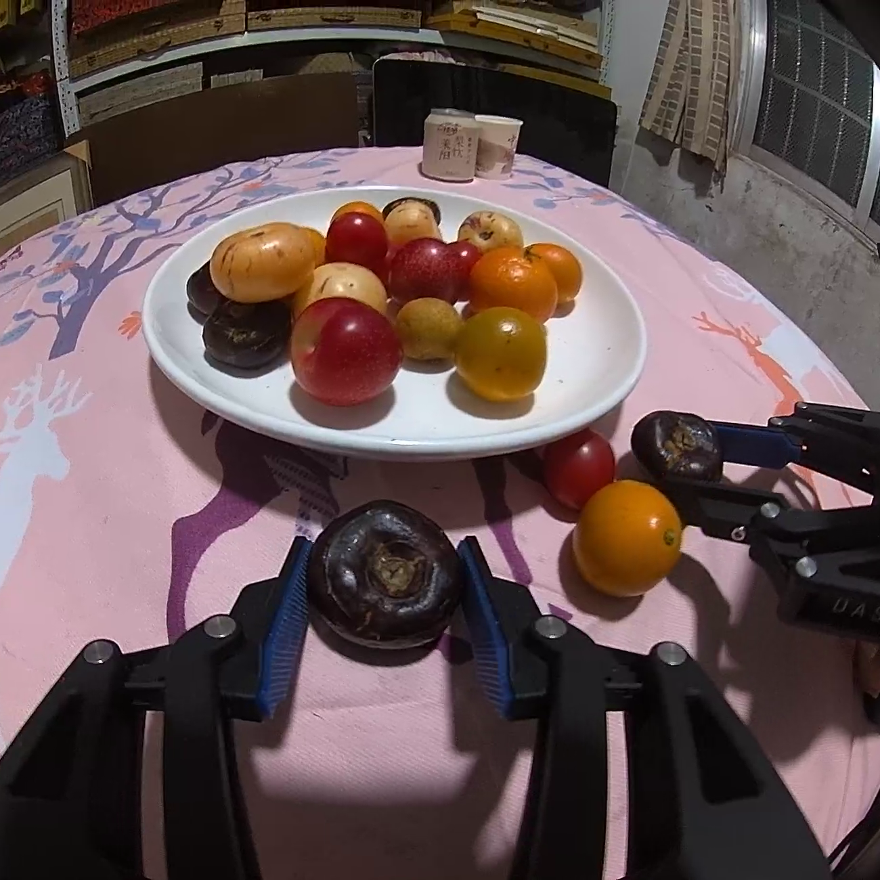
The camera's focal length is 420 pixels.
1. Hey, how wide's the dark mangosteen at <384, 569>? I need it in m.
Probably around 0.041 meters.
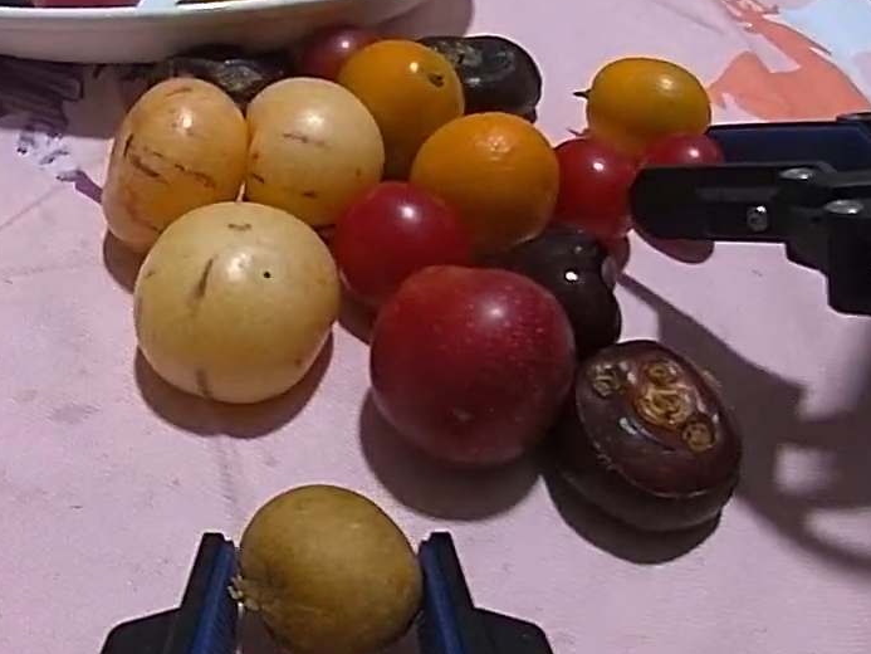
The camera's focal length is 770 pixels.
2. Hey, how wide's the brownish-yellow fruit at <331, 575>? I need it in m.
Probably around 0.027 meters.
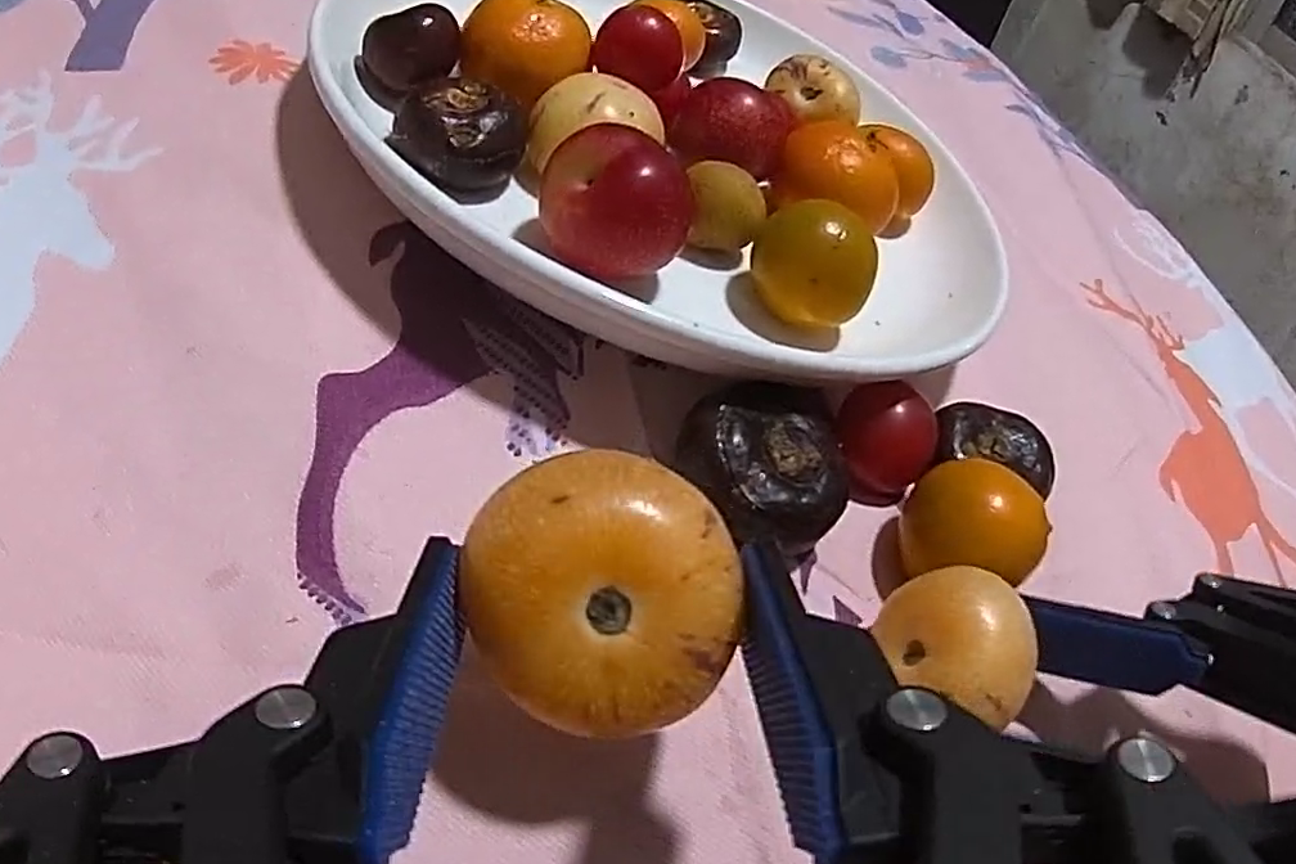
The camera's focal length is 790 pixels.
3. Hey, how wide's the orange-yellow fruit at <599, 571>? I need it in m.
Probably around 0.041 meters.
